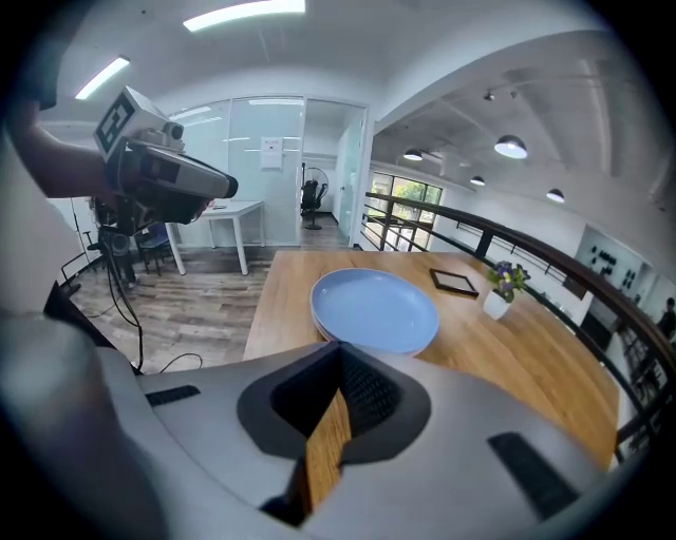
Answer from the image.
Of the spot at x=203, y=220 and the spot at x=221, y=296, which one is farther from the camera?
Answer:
The spot at x=203, y=220.
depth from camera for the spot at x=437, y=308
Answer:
About 0.36 m.
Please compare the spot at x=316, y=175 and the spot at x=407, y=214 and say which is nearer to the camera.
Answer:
The spot at x=316, y=175.
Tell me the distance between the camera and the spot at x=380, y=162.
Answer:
About 4.09 m.
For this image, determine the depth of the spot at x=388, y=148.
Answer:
About 3.83 m.
